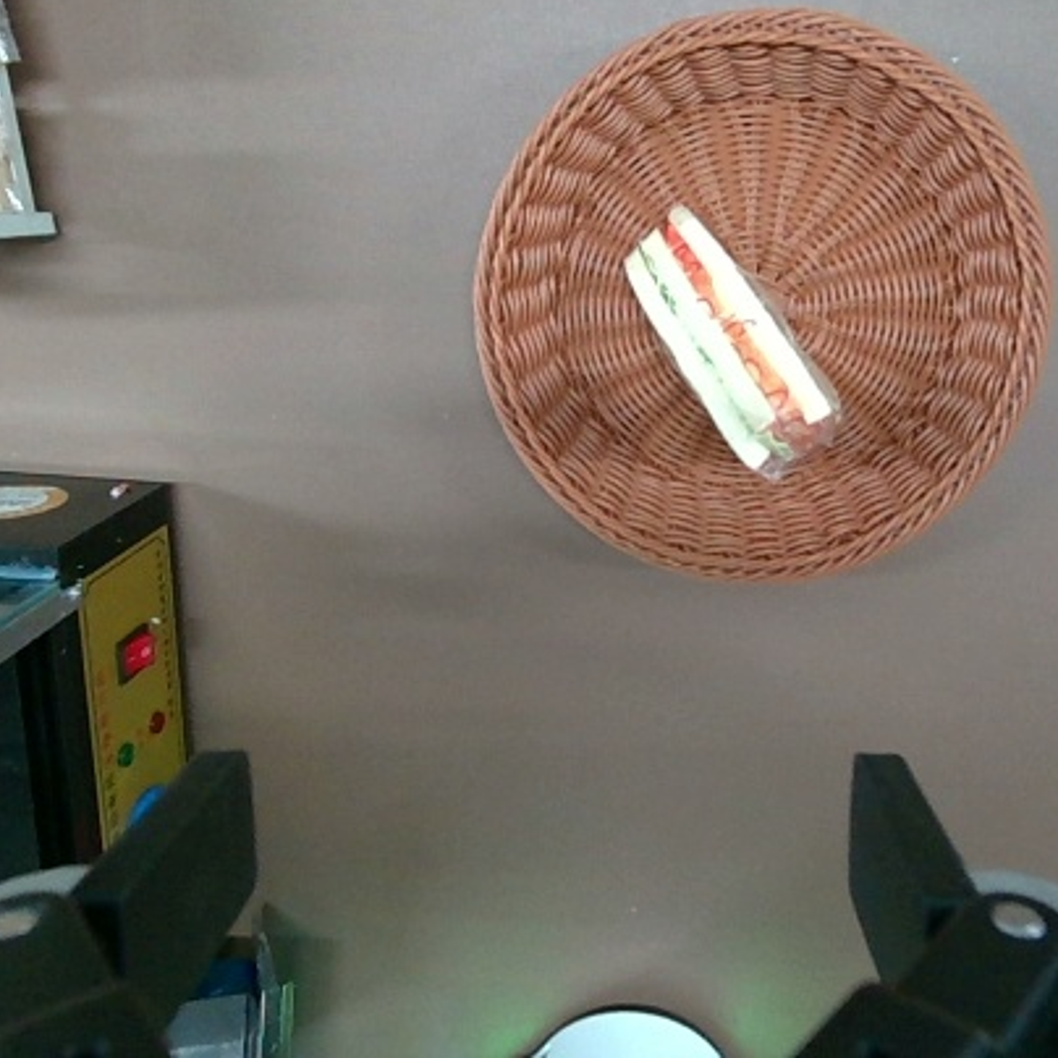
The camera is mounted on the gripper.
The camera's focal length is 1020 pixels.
> I'd like to know the width of the basket. Reply in plain English.
Somewhere near 0.289 m.
> Please report the distance between the lens and the basket. Reply in plain English.
Its depth is about 0.534 m.
